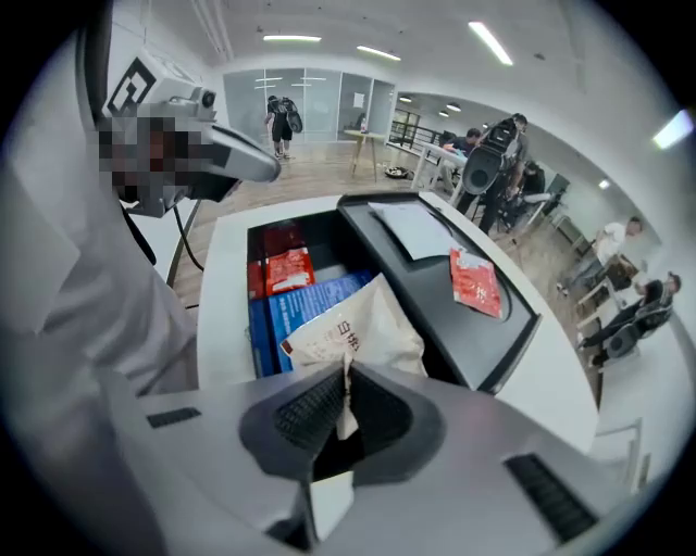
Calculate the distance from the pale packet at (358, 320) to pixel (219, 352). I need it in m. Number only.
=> 0.154
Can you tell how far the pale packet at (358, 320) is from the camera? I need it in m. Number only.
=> 0.131
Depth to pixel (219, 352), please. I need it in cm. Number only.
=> 14.1
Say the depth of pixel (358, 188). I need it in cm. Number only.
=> 213.9
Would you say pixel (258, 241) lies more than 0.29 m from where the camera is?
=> No
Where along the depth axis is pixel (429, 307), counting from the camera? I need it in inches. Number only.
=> 4.7
